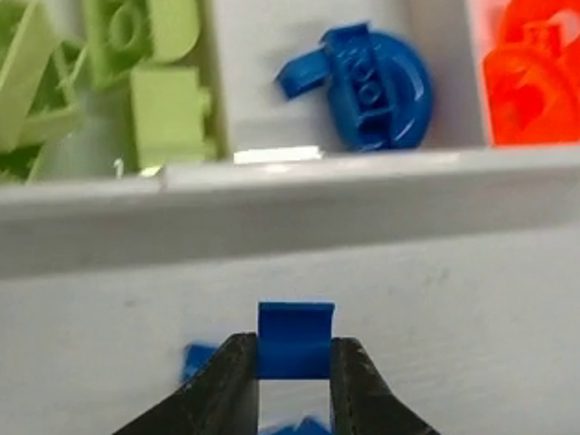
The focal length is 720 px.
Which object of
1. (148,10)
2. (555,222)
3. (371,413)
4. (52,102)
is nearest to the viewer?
(371,413)

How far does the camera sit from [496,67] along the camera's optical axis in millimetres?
266

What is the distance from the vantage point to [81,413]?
22.7cm

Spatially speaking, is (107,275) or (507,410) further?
(507,410)

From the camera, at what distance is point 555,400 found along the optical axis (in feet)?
0.897

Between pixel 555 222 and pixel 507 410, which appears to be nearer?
pixel 507 410

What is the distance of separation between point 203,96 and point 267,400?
10.3cm

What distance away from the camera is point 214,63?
0.217 metres

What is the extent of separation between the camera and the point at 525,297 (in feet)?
0.910

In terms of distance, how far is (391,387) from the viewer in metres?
0.256

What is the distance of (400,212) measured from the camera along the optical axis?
0.269 metres

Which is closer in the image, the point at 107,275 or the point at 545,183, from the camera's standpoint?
the point at 107,275

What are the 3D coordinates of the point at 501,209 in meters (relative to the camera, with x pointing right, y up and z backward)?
(0.084, 0.003, -0.281)

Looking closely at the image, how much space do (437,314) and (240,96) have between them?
0.350 feet

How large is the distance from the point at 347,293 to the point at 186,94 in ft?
0.299

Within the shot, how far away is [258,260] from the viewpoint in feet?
0.824

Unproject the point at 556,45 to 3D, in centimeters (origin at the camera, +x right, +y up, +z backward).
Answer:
(10.4, 6.7, -27.9)

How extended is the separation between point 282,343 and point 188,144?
8.4 centimetres

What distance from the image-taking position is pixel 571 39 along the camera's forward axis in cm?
28.4

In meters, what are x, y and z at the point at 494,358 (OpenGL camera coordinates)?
(0.079, -0.054, -0.269)

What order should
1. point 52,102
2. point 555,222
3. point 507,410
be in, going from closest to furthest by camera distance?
1. point 52,102
2. point 507,410
3. point 555,222

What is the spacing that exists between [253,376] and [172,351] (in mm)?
120

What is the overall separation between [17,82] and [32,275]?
77mm
